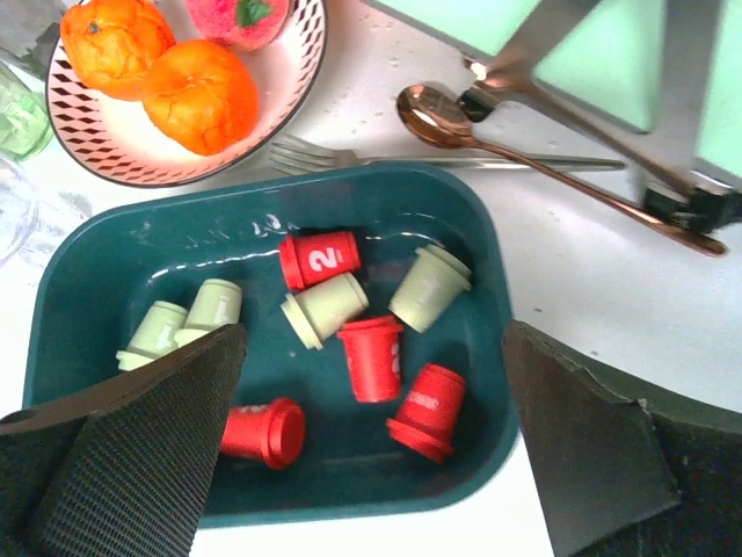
- For the steel fork at 319,154, what's the left/right correction for the gripper? Answer in a sentence.
- Taken left-right from the claw, the steel fork at 319,154 is located 3.2 cm to the left.
- Tell me if the tool tip is pointed at the polished copper-toned spoon at 431,114 with no more than 2 cm of miss. True or false?
- False.
- What's the remaining forward stroke to the coffee capsules at 319,259? Answer in a sentence.
- Along the tool axis, the coffee capsules at 319,259 sits beyond the tool tip by 9.4 cm.
- Tell me which way, left or right, the TCP should go for the coffee capsules at 319,259. Answer in a sentence.
- Relative to my fingers, the coffee capsules at 319,259 is on my left.
- fingertips—the storage basket at 349,458 distance? Answer in a sentence.
- From the fingertips, the distance to the storage basket at 349,458 comes to 13.3 cm.
- what is distance of the steel fork at 319,154 to the camera
Answer in a sentence.
- The camera is separated from the steel fork at 319,154 by 31.0 cm.
